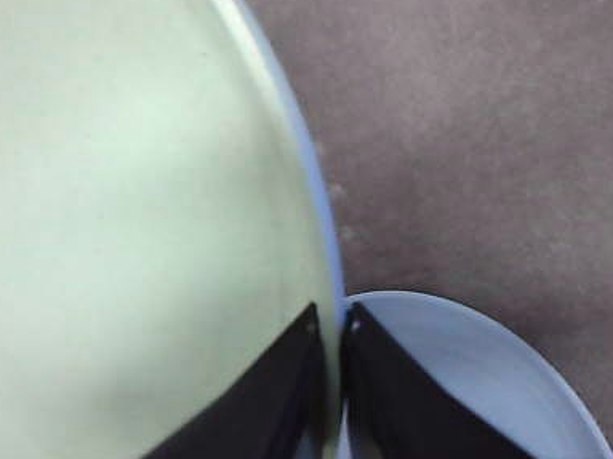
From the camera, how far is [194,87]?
0.140 m

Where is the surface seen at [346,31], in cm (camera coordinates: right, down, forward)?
(2.1, -10.4, 37.2)

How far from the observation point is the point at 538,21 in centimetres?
31.4

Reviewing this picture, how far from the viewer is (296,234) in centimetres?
13.6

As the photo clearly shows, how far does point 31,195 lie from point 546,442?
23.7 cm

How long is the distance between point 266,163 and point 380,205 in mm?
230

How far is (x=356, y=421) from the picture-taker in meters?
0.108

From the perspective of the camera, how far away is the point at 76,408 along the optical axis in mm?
183

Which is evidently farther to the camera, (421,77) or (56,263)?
(421,77)

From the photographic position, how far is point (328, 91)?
379 mm

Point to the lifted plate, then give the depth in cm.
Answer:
(480, 387), 32.8 cm

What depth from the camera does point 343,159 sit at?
37.5cm

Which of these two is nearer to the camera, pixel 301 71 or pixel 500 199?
pixel 500 199

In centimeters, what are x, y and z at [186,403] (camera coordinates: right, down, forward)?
(-2.6, 3.8, 16.3)

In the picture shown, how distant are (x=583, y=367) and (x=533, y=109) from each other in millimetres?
112

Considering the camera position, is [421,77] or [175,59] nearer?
[175,59]

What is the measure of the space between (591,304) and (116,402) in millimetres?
209

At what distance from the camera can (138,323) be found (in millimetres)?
166
